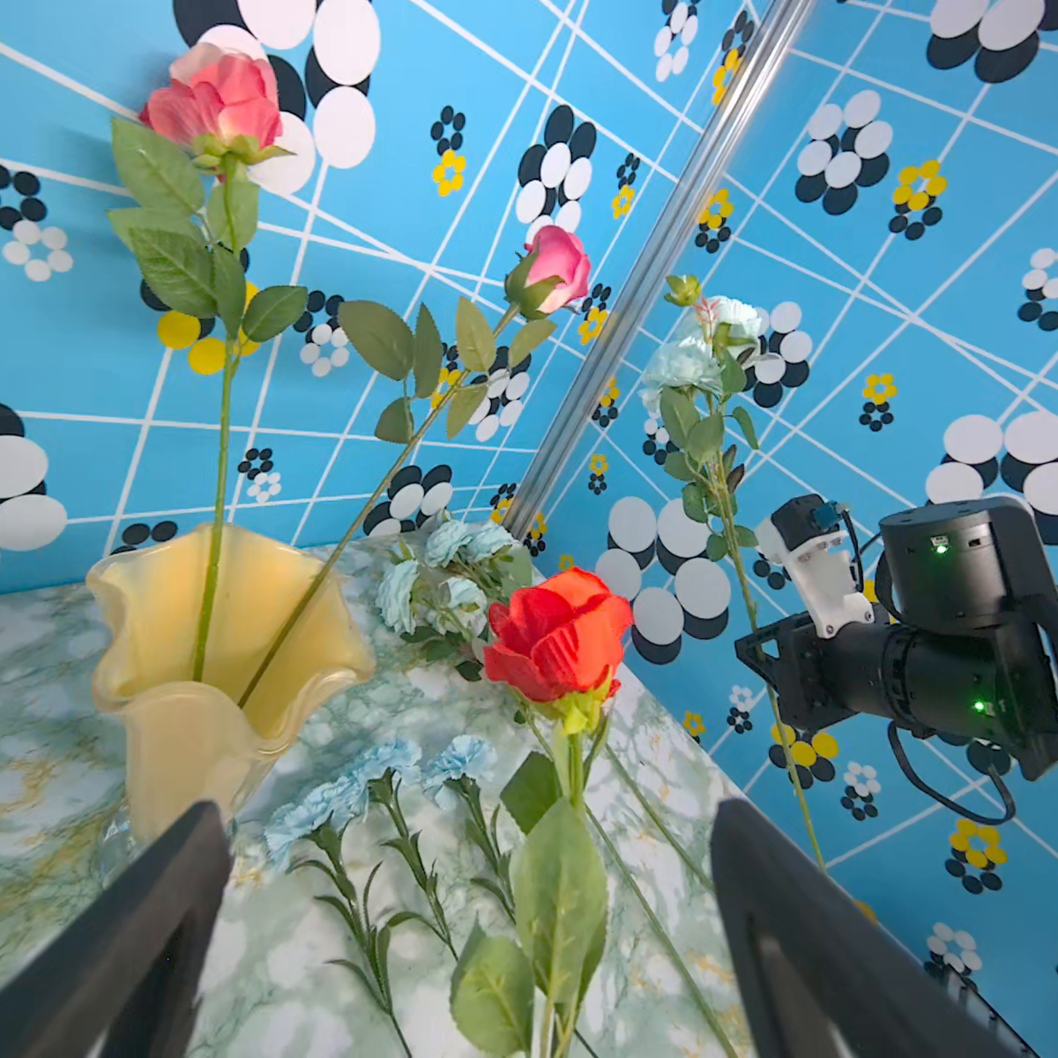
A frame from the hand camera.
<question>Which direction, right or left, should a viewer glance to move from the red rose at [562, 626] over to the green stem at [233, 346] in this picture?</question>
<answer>left</answer>
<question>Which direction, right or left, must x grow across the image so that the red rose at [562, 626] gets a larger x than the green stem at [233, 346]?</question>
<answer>right</answer>
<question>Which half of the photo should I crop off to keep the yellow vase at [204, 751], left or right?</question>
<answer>right</answer>
